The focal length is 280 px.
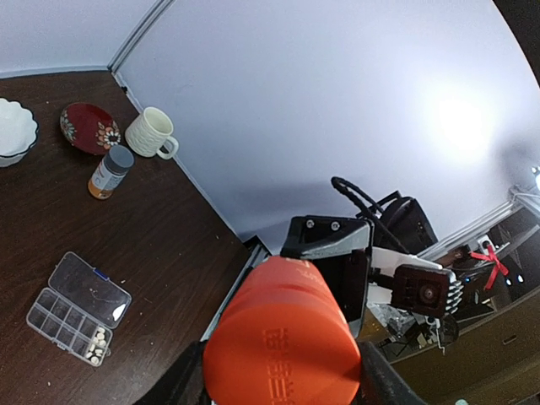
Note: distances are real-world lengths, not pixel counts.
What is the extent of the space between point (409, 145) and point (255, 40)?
471 mm

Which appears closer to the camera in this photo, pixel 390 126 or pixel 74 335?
pixel 74 335

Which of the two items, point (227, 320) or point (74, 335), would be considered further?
point (74, 335)

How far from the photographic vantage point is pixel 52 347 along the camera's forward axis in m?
0.28

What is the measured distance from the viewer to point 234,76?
0.68 metres

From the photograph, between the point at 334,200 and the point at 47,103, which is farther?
the point at 334,200

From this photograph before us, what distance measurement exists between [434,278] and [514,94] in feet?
2.23

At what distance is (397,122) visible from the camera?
24.84 inches

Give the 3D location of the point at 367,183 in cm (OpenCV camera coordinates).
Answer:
(23.1, -7.0, 70.8)

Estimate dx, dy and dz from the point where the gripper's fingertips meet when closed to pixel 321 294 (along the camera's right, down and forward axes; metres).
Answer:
(0.014, -0.024, 0.000)

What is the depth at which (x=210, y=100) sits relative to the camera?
71.9 cm

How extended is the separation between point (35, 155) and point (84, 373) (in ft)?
1.28

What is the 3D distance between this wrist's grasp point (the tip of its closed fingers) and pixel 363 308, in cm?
14.3

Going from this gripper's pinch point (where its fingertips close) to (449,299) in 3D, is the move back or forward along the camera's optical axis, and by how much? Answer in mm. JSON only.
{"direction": "forward", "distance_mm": 84}

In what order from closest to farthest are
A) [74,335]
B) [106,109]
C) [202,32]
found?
[74,335]
[106,109]
[202,32]

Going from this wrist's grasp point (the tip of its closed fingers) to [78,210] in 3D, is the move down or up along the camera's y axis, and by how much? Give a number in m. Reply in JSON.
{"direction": "up", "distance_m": 0.053}

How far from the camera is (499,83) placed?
0.51 metres

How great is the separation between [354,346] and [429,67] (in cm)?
70.4

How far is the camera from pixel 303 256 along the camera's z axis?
0.17m

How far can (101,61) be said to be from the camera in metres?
0.65

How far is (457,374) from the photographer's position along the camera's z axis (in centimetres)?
195.1

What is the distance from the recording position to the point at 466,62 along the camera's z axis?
0.52 m

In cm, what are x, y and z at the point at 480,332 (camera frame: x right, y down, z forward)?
(195.6, 118.0, 209.3)

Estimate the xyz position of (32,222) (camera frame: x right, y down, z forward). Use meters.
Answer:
(-0.397, 0.019, 0.341)

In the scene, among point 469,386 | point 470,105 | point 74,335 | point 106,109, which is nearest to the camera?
point 74,335

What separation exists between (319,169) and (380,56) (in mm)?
327

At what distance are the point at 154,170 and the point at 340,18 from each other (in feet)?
1.93
